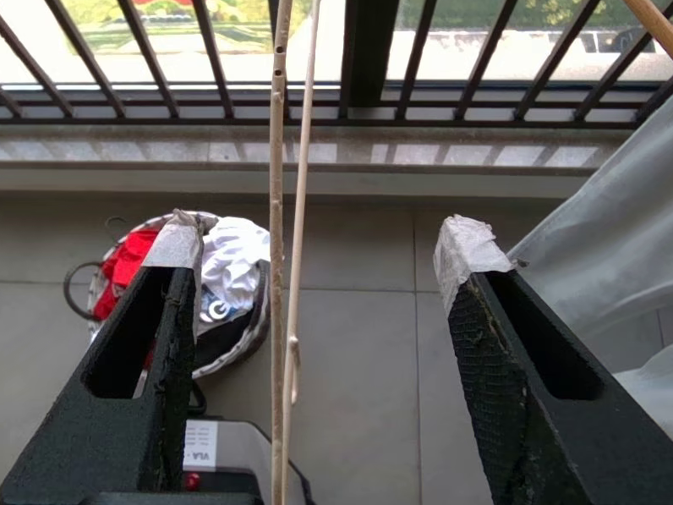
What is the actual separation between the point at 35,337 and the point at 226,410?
0.56m

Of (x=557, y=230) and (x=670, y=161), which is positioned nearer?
(x=670, y=161)

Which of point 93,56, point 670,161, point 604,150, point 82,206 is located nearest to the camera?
point 670,161

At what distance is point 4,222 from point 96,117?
0.52 meters

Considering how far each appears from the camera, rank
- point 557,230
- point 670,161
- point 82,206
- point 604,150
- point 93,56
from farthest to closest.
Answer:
point 82,206
point 604,150
point 93,56
point 557,230
point 670,161

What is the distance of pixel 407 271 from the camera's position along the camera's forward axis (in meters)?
1.43

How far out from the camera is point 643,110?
120.9 cm

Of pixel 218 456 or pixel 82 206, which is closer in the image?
pixel 218 456

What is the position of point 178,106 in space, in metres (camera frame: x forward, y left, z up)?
(1.200, 0.352, 0.327)

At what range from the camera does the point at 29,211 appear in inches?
57.95

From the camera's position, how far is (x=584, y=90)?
1230 millimetres

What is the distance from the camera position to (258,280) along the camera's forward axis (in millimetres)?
1084

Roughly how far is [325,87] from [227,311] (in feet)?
1.75

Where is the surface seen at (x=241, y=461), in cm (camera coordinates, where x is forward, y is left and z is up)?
(109.2, 19.2, -41.8)

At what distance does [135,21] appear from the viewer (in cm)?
92.8

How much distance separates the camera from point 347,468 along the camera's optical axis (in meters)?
1.33

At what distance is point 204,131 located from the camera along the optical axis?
1.25m

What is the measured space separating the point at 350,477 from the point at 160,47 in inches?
41.03

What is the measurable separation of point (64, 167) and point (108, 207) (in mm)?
232

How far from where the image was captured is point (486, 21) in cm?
99.4

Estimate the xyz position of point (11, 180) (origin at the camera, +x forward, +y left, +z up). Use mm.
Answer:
(1354, 846, 188)

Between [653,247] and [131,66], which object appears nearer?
[653,247]

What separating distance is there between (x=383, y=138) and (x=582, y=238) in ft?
1.91
